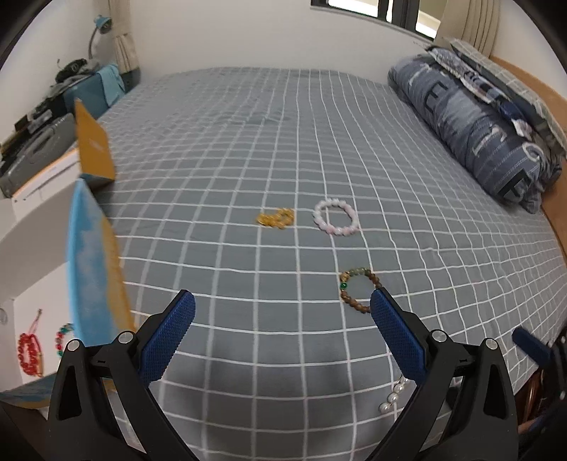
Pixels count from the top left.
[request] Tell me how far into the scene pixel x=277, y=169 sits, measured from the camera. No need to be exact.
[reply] Somewhere near 16 in.
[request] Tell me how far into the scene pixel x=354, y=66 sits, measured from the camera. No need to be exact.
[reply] Somewhere near 33 in.
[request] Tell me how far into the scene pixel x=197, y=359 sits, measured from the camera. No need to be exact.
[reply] Somewhere near 7 in.
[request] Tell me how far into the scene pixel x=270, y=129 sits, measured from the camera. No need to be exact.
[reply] Somewhere near 21 in.
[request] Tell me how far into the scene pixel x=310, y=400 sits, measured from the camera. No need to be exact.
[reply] Somewhere near 6 in.
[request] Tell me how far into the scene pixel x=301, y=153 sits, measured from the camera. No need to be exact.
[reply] Somewhere near 18 in.
